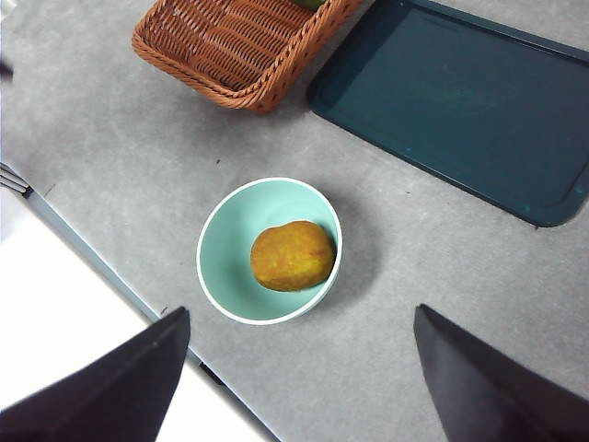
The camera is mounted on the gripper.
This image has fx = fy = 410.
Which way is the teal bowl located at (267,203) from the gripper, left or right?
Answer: Left
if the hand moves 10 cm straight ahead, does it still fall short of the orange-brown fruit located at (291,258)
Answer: Yes
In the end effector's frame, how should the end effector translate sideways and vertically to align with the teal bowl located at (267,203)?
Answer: Left by 0.031 m, down by 0.048 m
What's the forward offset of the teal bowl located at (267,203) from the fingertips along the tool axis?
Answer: 0.247 m
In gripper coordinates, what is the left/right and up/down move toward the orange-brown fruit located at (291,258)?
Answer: Left by 0.009 m, down by 0.074 m
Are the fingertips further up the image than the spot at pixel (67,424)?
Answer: Yes
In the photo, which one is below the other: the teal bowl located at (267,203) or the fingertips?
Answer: The fingertips
